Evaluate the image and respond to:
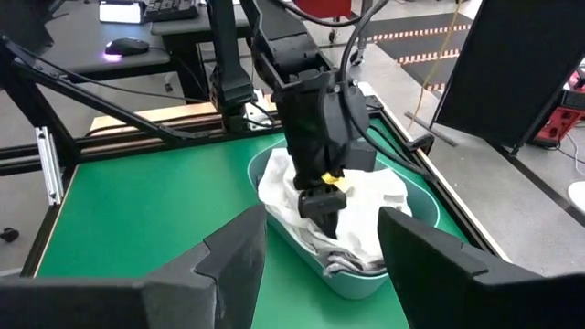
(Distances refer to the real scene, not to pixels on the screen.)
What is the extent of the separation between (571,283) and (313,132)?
310 mm

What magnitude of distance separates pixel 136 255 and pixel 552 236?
6.079 ft

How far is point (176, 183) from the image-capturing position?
621mm

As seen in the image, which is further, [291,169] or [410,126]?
[410,126]

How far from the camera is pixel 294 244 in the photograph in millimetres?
475

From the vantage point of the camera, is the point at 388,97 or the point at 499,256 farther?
the point at 388,97

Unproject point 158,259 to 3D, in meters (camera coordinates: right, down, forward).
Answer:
(-0.233, 0.157, 0.498)

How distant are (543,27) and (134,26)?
1898 mm

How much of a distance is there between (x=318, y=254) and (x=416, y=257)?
0.334 meters

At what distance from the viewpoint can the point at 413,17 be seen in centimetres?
384.4

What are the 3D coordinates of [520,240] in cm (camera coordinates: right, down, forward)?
(111.8, 37.2, 145.7)

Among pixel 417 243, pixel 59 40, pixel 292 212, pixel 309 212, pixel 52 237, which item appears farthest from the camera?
pixel 59 40

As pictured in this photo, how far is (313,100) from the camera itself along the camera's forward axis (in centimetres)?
32.5

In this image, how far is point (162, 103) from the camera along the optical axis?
850 millimetres

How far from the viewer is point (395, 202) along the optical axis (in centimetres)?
41.8

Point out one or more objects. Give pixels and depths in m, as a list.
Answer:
- teal basket (425, 206): 0.429 m

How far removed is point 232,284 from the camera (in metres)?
0.069

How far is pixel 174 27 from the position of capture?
846 mm
